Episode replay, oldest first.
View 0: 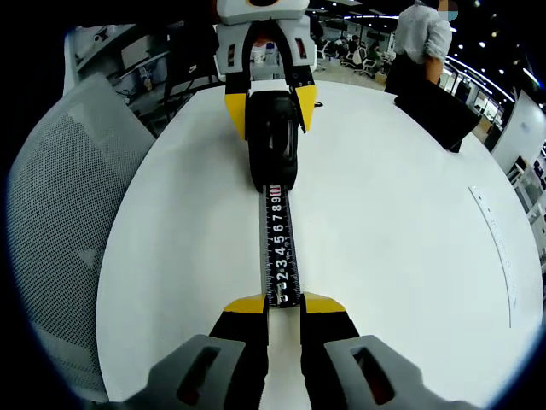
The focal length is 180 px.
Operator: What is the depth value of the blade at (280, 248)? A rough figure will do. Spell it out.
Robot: One hundred thirty-seven millimetres
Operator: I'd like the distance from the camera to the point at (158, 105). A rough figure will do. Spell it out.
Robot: Nine hundred millimetres
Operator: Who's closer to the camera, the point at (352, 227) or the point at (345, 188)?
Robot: The point at (352, 227)
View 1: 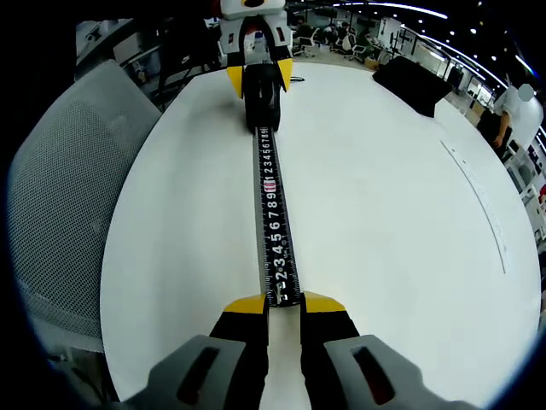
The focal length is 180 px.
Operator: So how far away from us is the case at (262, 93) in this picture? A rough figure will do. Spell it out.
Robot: One hundred eighty-one millimetres
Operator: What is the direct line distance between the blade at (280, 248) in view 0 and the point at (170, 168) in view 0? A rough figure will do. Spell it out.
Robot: One hundred eighty-five millimetres
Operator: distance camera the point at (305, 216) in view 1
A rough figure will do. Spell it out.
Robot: One hundred sixty-one millimetres
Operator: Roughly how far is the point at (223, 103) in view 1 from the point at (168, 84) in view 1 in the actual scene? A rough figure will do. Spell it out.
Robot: Nine hundred seventy-one millimetres
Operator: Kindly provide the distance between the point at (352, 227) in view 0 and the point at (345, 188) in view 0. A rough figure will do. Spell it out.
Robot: Forty-eight millimetres
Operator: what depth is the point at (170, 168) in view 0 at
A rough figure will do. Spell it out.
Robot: Two hundred eight millimetres
